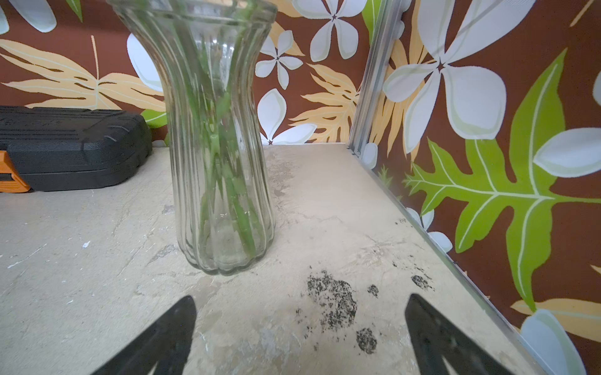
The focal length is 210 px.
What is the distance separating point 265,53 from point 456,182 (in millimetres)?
392

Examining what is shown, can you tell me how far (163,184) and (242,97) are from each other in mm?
253

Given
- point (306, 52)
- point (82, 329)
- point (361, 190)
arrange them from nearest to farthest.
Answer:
point (82, 329) → point (361, 190) → point (306, 52)

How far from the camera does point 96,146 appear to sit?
0.276 m

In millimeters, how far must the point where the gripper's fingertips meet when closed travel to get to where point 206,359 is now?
129

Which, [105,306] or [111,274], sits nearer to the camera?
[105,306]

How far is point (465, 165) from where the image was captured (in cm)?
29.9

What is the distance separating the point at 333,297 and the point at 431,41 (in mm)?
392

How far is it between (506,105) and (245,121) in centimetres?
30.0

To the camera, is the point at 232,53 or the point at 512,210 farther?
the point at 512,210

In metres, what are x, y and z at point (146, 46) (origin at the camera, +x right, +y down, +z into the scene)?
(-0.088, -0.076, 0.122)

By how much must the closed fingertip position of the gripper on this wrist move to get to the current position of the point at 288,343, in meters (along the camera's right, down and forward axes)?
(-0.010, 0.075, 0.086)

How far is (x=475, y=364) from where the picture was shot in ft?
0.205

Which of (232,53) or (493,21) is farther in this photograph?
(493,21)

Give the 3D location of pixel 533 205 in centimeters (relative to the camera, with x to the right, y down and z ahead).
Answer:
(25.4, 1.9, 22.8)

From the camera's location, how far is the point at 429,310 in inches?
8.42

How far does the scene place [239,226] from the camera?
0.635 ft

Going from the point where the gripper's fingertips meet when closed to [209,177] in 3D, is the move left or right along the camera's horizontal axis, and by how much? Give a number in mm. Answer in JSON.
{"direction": "left", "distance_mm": 73}

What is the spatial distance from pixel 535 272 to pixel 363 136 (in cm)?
37.9

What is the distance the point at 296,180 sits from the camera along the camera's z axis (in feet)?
1.224

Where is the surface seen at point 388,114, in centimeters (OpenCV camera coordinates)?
(19.3, -14.6, 45.4)

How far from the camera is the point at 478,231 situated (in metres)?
0.288

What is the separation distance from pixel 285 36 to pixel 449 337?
1.519 feet

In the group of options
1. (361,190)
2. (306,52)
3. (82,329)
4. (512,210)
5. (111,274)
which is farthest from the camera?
(306,52)

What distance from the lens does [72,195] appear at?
28.9 cm

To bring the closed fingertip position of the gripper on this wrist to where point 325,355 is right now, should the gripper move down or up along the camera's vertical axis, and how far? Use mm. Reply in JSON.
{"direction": "down", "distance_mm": 82}

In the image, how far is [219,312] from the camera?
194 millimetres
